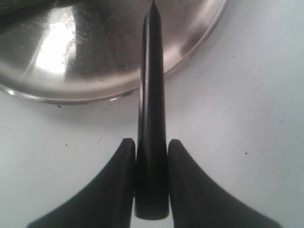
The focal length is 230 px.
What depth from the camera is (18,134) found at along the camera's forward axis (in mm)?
196

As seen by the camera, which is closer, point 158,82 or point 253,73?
point 158,82

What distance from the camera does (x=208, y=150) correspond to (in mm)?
191

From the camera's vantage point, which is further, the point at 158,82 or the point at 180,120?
the point at 180,120

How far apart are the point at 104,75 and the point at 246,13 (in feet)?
0.438

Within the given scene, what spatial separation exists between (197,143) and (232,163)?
0.032 m

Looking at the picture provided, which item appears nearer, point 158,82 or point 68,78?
point 158,82

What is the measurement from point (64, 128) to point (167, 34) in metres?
0.116

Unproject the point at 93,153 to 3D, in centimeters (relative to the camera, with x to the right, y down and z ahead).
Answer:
(-4.8, 4.2, 19.3)

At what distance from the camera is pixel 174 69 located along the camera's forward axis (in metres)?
0.196

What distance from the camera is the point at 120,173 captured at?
89 millimetres

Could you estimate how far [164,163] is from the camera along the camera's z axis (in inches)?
4.70

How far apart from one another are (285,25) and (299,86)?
5.3 cm

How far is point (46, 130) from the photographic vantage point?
196 mm

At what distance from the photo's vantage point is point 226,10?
20.3 cm

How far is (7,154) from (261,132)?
20.8cm

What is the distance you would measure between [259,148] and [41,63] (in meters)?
0.192

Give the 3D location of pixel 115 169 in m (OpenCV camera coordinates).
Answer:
(-0.014, 0.026, 0.092)

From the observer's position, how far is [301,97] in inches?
7.67

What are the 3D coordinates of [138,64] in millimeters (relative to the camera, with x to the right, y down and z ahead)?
(-11, -32, 196)

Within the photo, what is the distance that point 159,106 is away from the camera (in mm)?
136
